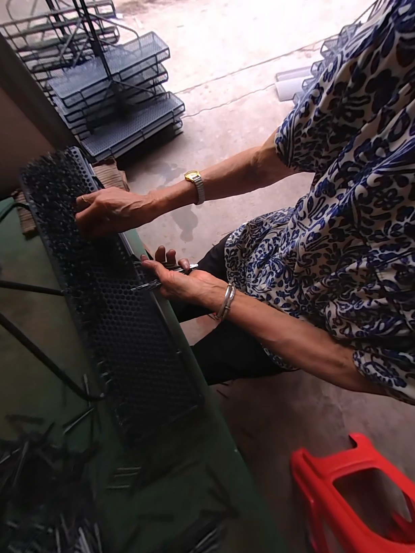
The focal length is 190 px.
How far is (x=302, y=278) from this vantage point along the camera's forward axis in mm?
307

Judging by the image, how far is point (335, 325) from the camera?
0.856ft

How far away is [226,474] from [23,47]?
2017 millimetres

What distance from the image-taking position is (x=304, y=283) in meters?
0.301

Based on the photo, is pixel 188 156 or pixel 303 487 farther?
pixel 188 156

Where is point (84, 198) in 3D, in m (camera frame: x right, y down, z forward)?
(-0.215, -0.137, 0.332)

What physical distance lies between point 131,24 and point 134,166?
5.704 ft

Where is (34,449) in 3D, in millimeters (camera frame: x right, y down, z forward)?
(-323, 324, 358)

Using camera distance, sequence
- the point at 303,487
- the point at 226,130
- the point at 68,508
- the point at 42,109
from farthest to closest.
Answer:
the point at 226,130 > the point at 42,109 > the point at 303,487 > the point at 68,508

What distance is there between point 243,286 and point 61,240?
1.299ft

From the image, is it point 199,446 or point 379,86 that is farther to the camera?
point 199,446

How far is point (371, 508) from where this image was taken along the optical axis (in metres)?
0.819

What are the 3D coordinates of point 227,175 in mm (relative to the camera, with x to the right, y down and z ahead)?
(38, -193, 366)

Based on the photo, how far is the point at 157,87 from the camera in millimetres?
1163

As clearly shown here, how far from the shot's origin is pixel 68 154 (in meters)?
0.423

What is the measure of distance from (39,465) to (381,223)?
0.638 metres

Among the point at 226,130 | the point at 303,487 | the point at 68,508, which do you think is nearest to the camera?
the point at 68,508

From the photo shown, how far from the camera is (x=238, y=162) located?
365 mm

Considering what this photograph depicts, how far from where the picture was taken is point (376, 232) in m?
0.181

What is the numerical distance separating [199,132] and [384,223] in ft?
4.869

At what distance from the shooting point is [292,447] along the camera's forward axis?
0.861 metres

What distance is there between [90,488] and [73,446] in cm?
7.6

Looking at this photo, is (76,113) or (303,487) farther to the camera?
(76,113)
